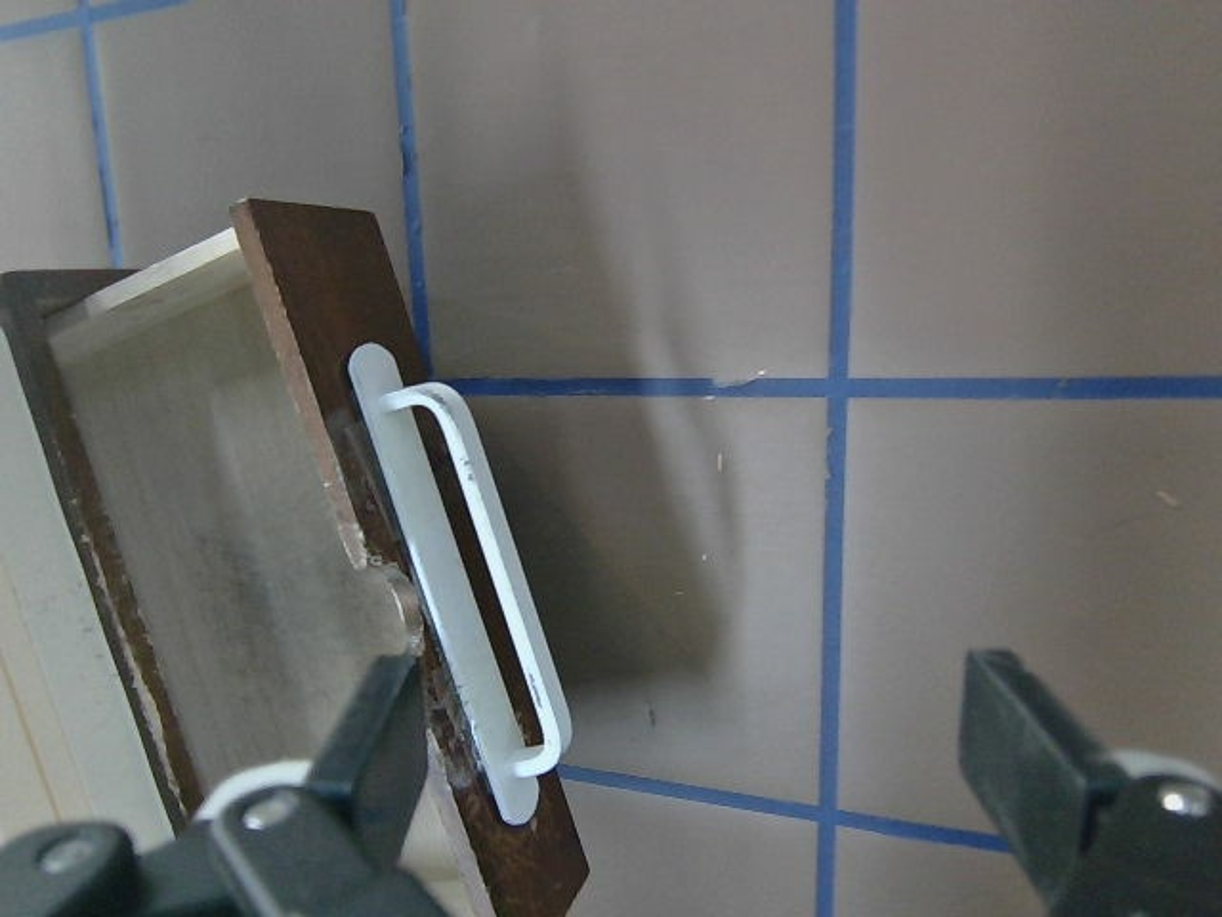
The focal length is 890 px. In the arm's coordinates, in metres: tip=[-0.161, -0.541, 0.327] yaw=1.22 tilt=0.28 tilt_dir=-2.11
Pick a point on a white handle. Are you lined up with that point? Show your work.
White handle: pixel (510, 765)
Going straight down, the gripper lands at: (825, 441)
Error right in the image ≈ -0.111 m
Error up in the image ≈ -0.116 m
Image right, in the arm's axes = (cos(yaw), sin(yaw)) = (cos(1.22), sin(1.22)) = (0.344, 0.939)
Image up, in the arm's axes = (-sin(yaw), cos(yaw)) = (-0.939, 0.344)
Move = error right × image right + error up × image up = -0.111 × (0.344, 0.939) + (-0.116) × (-0.939, 0.344) = (0.071, -0.144) m
New position = tip + move = (-0.161, -0.541) + (0.071, -0.144) = (-0.090, -0.685) m
Distance to move = √(0.071² + (-0.144)²) = 0.161 m
Lined up (within 0.02 m)? 0.161 ≥ 0.02, so no
